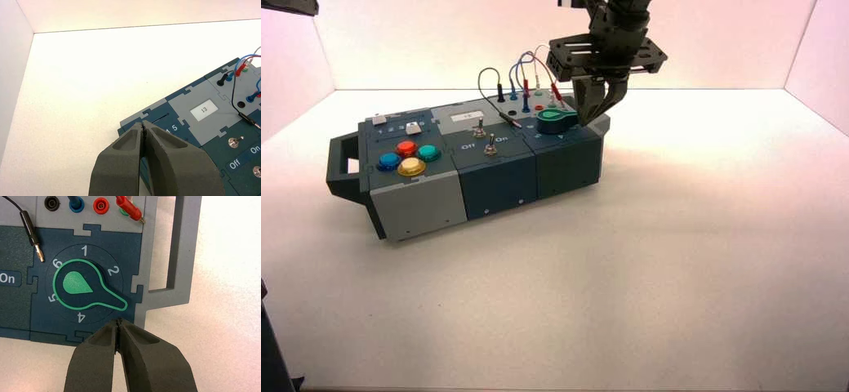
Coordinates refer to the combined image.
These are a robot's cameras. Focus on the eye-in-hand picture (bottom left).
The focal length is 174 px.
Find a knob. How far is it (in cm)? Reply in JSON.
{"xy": [86, 288], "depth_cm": 14.1}
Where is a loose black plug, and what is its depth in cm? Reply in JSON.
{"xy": [34, 245], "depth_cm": 15.7}
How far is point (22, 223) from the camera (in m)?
0.164
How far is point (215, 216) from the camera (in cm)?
22.8
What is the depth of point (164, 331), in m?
0.245
